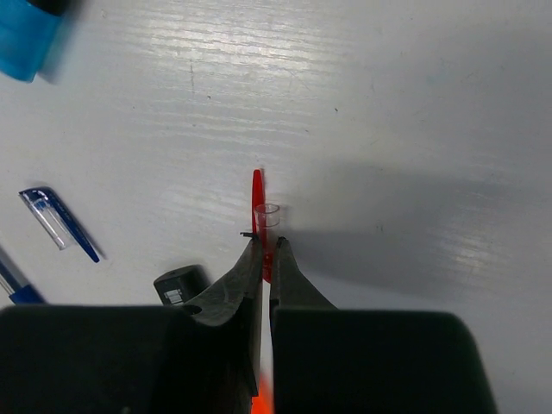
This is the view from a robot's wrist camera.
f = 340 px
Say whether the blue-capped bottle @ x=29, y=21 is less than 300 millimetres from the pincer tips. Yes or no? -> yes
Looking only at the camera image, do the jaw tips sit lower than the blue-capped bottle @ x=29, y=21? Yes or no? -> yes
